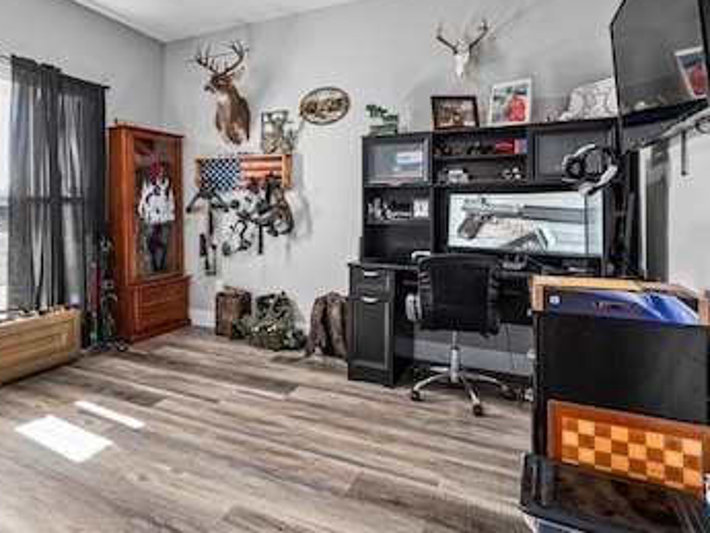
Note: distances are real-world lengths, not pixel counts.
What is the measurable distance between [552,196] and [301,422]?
216 cm

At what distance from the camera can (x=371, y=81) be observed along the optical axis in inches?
146

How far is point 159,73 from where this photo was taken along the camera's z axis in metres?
4.22

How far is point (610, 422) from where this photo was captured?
6.26ft

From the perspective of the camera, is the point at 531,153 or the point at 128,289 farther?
the point at 128,289

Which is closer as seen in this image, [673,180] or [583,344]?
[583,344]

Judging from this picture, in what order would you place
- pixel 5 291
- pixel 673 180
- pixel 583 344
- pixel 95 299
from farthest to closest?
pixel 95 299, pixel 5 291, pixel 673 180, pixel 583 344

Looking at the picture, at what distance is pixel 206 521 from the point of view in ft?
6.02

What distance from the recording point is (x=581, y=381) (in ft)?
6.69

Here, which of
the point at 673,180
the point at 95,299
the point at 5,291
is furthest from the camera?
the point at 95,299

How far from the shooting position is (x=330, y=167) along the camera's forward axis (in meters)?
3.90

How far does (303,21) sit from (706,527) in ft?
12.6

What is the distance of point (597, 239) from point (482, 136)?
3.15ft

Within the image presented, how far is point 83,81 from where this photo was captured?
10.8 feet

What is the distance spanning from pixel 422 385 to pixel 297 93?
2506mm

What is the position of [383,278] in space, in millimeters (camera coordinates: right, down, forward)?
(148, 53, 3344)

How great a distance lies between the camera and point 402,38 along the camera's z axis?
359 centimetres

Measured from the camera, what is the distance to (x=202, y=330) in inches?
172

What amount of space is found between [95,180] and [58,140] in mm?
493

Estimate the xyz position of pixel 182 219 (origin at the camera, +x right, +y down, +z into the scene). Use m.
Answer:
(-1.76, -0.48, 4.39)

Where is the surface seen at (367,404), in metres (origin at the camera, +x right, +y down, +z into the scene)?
(0.02, 0.79, 3.01)

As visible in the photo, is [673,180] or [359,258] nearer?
[673,180]

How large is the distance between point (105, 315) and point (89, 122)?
5.37ft
